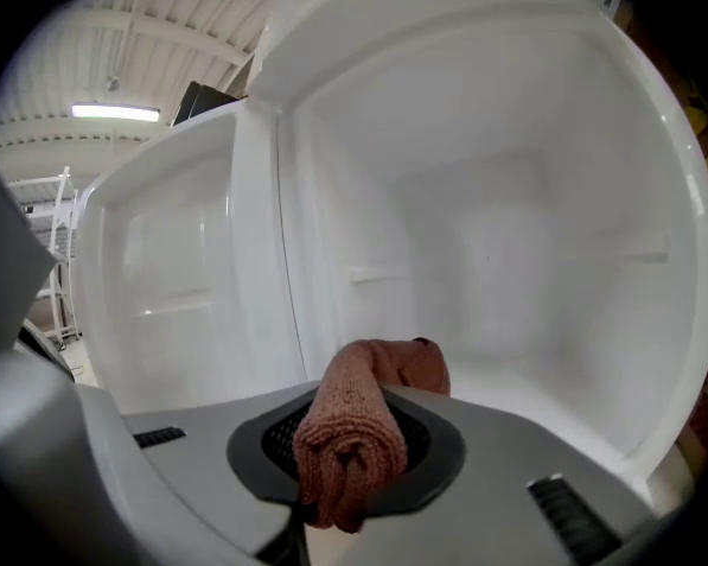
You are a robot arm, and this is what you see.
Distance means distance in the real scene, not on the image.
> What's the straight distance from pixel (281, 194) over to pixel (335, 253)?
5.5 cm
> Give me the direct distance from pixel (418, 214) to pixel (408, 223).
1.9 cm
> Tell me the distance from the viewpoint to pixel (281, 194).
10.8 cm
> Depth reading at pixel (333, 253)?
12.3 cm
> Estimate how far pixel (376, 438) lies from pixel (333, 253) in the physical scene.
10.7 cm
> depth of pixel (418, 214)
23.2 cm
